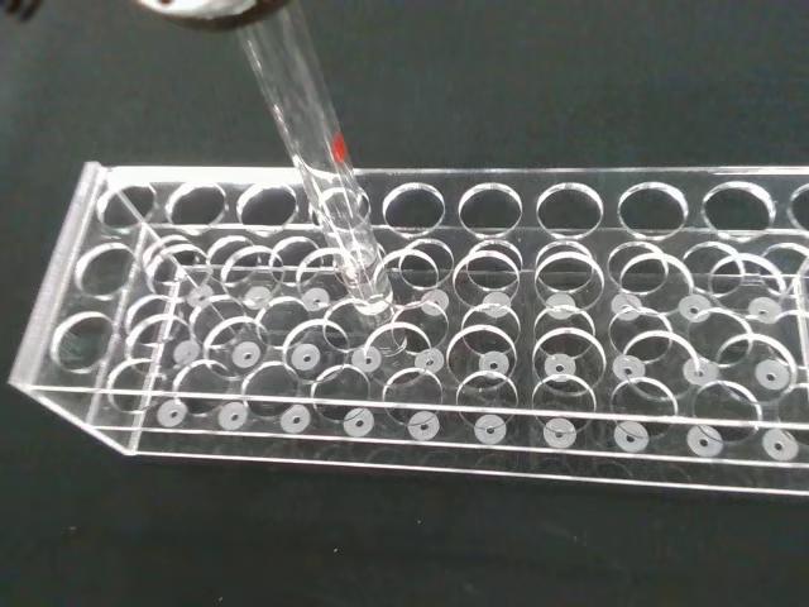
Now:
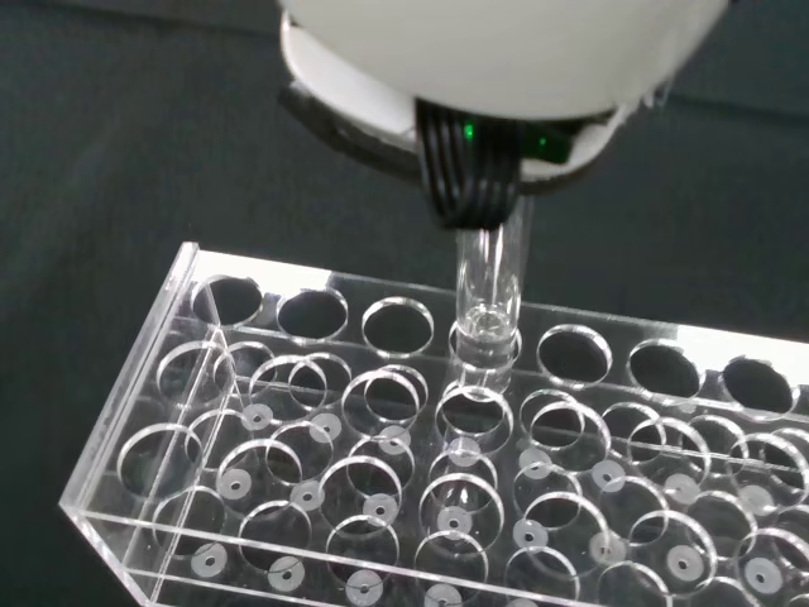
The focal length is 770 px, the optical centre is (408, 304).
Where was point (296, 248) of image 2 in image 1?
[215, 144]
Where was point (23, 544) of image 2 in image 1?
[30, 426]
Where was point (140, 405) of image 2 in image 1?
[67, 300]
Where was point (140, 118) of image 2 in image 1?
[64, 50]
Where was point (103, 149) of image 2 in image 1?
[36, 87]
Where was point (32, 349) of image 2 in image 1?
[9, 274]
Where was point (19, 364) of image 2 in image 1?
[1, 288]
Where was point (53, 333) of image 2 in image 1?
[23, 257]
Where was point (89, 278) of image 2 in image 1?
[43, 205]
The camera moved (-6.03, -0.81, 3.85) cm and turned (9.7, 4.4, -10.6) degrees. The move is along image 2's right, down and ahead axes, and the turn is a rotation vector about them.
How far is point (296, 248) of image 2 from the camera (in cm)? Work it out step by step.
Match in image 1: (215, 144)
Lens distortion: small
Corrected for the turn = (215, 144) rotated by (-9.7, -4.4, 10.6) degrees = (178, 236)
Parallax in x = 178 - 296 = -118 px
Pixels from centre = 178 - 408 = -230 px
Depth = (focal length × move right - pixels from centre × move ahead) / parallax = (770 × (-6.03) - (-230) × 3.85) / (-118) = (-4643.1 - (-885.5)) / (-118) = -3757.6 / (-118) = 31.8 cm
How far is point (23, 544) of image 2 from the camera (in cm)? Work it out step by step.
Match in image 1: (30, 426)
Lens distortion: small
Corrected for the turn = (30, 426) rotated by (-9.7, -4.4, 10.6) degrees = (-92, 488)
Parallax in x = -92 - 23 = -115 px
Pixels from centre = -92 - 408 = -500 px
Depth = (focal length × move right - pixels from centre × move ahead) / parallax = (770 × (-6.03) - (-500) × 3.85) / (-115) = (-4643.1 - (-1925)) / (-115) = -2718.1 / (-115) = 23.6 cm
